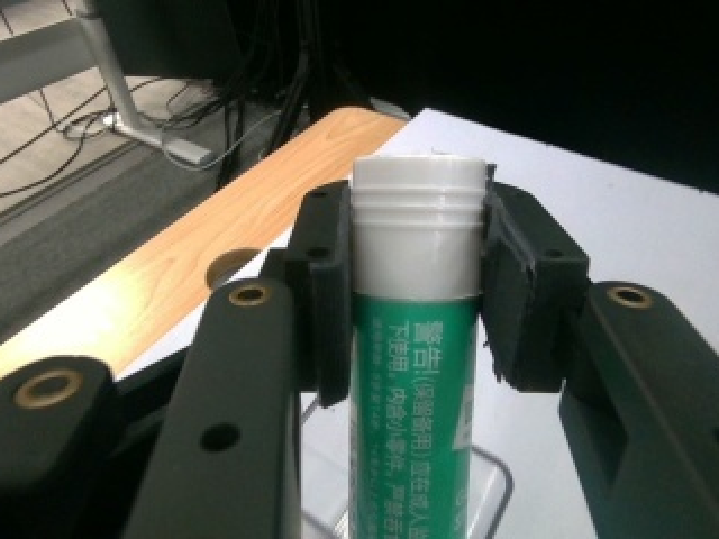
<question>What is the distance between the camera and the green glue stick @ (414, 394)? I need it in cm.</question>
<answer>9.6 cm.</answer>
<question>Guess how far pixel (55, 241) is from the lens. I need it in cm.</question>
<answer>Depth: 140.3 cm.</answer>
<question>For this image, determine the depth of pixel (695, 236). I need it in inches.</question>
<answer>13.3 in or so.</answer>
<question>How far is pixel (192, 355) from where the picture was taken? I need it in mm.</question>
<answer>It's 66 mm away.</answer>
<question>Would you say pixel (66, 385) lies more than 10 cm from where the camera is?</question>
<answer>no</answer>
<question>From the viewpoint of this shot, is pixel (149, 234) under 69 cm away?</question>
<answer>no</answer>
